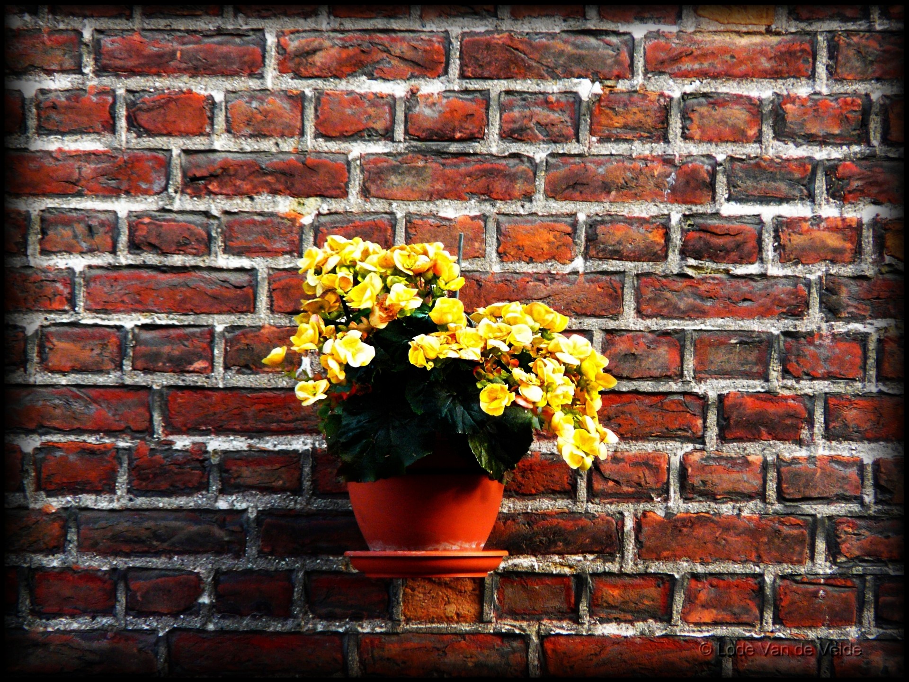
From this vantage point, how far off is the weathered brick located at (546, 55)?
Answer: It's 59.2 in away.
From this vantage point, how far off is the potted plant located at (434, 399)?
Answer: It's 50.4 in away.
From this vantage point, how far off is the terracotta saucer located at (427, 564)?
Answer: It's 51.4 in away.
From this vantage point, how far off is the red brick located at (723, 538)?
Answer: It's 57.9 in away.
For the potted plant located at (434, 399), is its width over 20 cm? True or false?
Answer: true
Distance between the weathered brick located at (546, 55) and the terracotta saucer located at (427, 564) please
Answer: I get 24.6 in.
